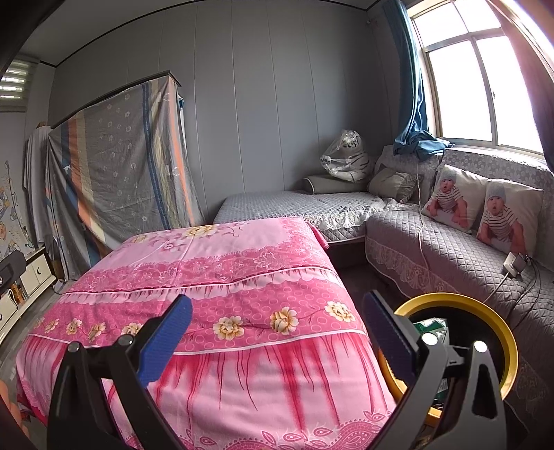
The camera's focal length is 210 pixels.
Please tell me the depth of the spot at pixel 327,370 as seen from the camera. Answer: Approx. 0.20 m.
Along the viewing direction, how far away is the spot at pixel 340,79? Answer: Approx. 1.78 m.
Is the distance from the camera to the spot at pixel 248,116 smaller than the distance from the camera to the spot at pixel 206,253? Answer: No.
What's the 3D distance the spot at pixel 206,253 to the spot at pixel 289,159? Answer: Approx. 1.71 m.
